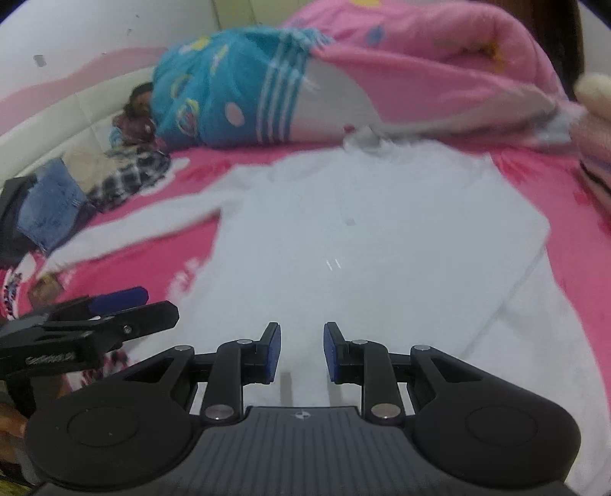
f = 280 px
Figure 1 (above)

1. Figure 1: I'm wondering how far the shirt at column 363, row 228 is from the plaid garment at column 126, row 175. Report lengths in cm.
I'd say 61.4 centimeters.
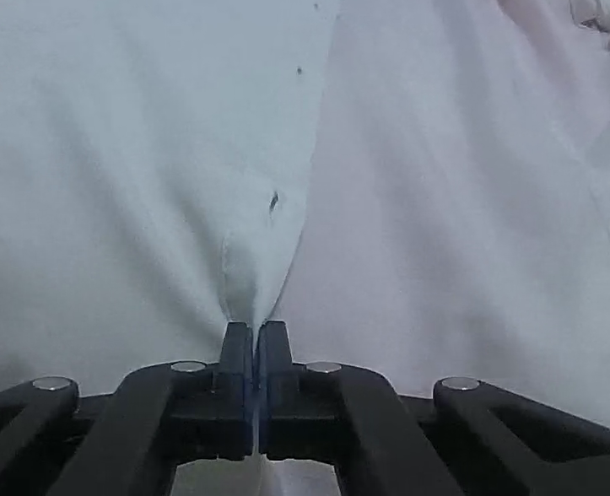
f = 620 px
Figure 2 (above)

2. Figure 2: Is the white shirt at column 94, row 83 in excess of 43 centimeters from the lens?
no
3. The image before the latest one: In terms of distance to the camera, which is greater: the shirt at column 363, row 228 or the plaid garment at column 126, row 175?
The plaid garment, I'd say.
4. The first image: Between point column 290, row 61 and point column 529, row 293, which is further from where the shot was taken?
Point column 290, row 61.
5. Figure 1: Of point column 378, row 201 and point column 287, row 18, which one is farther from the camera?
The more distant is point column 287, row 18.
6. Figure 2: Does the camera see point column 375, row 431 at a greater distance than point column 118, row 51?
no
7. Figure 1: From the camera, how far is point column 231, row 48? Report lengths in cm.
It's roughly 49.7 centimeters from the lens.
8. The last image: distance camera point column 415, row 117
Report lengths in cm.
Roughly 23.3 centimeters.
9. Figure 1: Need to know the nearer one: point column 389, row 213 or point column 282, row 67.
Point column 389, row 213 is nearer the lens.
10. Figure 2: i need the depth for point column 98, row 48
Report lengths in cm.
I'd estimate 22.8 centimeters.
